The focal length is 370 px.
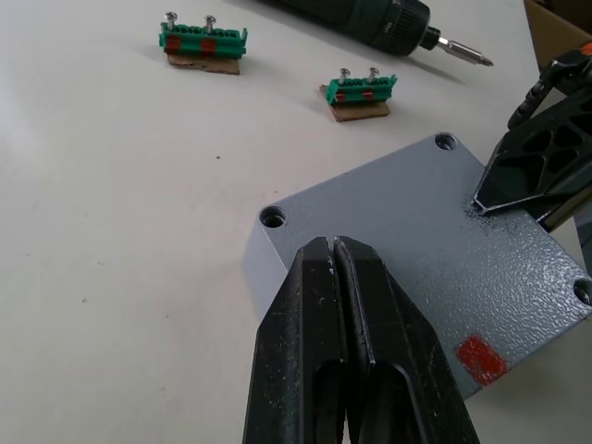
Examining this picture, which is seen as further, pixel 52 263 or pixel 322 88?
pixel 322 88

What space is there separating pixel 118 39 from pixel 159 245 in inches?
5.36

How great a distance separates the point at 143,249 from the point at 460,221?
4.89 inches

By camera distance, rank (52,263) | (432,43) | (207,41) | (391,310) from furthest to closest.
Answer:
(432,43)
(207,41)
(52,263)
(391,310)

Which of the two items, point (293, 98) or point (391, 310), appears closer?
point (391, 310)

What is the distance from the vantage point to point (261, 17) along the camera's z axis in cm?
26.0

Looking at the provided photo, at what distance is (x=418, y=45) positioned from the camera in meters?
0.274

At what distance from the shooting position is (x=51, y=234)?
0.148 metres

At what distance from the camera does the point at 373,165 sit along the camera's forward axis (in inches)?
5.10

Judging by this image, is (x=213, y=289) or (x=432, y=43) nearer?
(x=213, y=289)

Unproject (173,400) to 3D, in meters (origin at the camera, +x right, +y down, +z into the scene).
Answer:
(-0.044, 0.065, 0.130)

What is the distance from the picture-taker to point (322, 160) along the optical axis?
0.208 metres

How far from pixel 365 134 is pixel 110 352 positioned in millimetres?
179

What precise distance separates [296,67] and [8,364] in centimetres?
21.6

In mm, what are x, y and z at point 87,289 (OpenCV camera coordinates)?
(-82, 27, 141)

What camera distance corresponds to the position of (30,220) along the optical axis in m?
0.148

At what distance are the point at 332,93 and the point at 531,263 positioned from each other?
6.06 inches

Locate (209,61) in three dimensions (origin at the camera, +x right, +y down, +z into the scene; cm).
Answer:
(-5.3, -9.6, 21.8)

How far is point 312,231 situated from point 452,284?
0.044 metres

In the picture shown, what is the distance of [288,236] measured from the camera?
0.368ft

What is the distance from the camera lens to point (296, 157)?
20.4 cm

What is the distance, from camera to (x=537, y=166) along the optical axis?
0.129 meters

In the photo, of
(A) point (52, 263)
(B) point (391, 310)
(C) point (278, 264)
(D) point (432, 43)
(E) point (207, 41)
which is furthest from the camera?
(D) point (432, 43)
